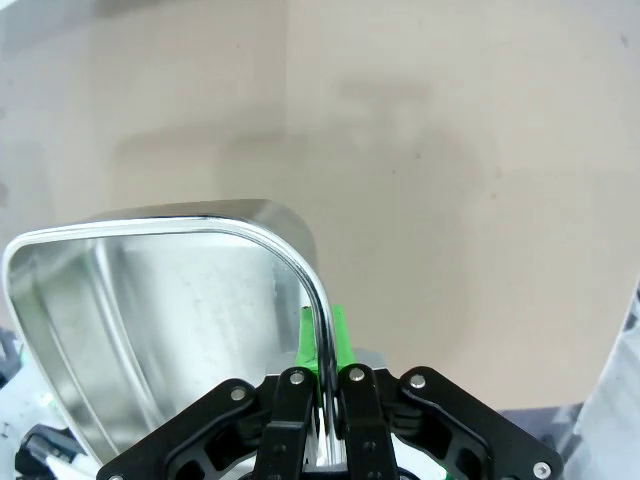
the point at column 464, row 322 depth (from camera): 14.2in
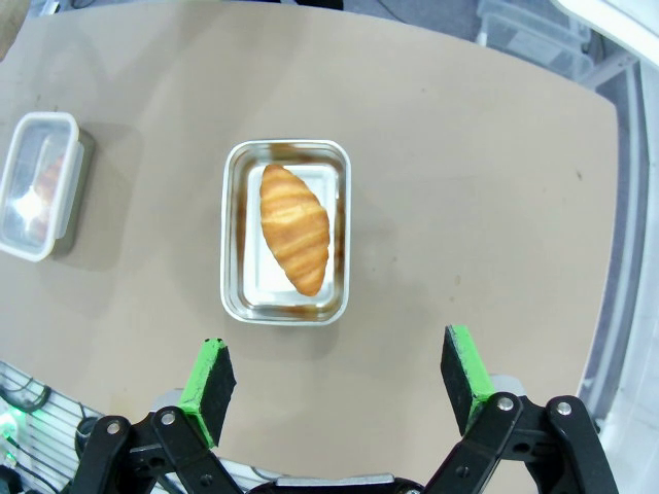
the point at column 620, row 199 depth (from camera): 51.8in
